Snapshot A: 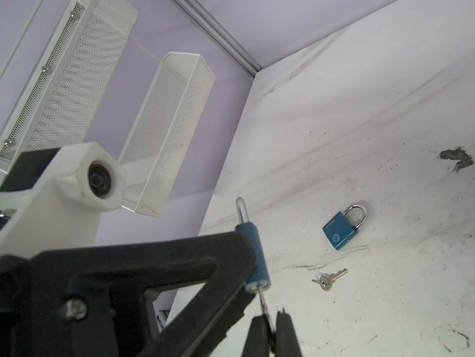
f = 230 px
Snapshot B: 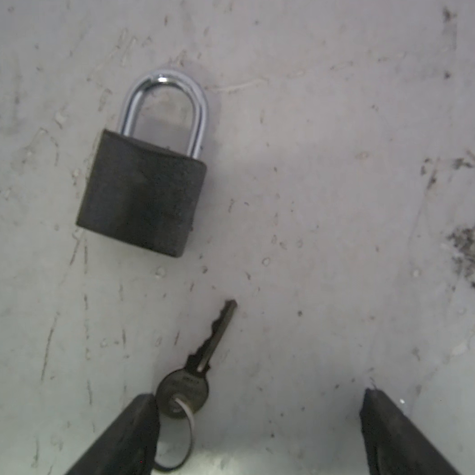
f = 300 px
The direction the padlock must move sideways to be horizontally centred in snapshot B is right.
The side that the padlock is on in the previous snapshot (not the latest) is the right.
